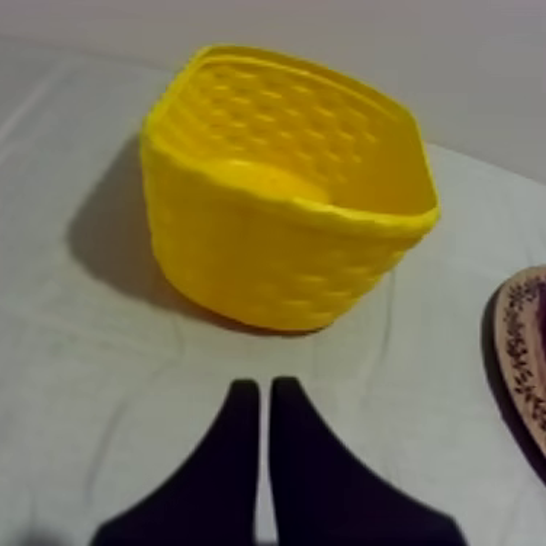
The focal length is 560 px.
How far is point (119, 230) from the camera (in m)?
0.422
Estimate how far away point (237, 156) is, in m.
0.513
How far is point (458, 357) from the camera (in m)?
0.417
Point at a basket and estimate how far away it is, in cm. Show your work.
Pixel: (294, 235)
Edges: (143, 125), (403, 255)
Apparent size = √((403 - 143)² + (255 - 125)²) = 291 px
Actual size ≈ 17.5 cm
Depth = focal length × actual size / apparent size = 560 × 17.5 / 291 = 33.7 cm
